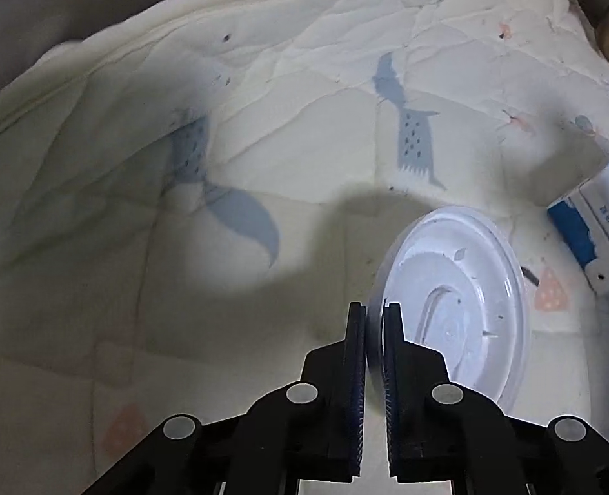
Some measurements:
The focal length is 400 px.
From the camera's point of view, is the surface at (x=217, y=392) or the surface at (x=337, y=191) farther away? the surface at (x=337, y=191)
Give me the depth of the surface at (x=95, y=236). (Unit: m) 0.142 metres
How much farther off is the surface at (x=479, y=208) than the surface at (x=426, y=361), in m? 0.098 metres
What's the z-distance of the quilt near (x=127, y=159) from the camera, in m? 0.141 metres
